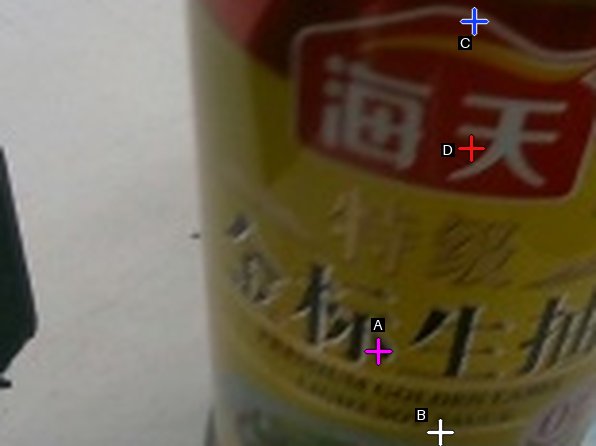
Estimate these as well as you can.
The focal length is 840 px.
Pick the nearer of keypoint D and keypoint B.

In the depth comparison of keypoint D and keypoint B, the closer one is keypoint D.

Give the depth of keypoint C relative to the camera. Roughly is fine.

From the lens, keypoint C is about 8 centimetres away.

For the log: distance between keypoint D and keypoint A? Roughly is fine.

The vector from keypoint D to keypoint A has a length of 4 centimetres.

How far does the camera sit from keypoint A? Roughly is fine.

Looking through the camera, keypoint A is about 11 centimetres away.

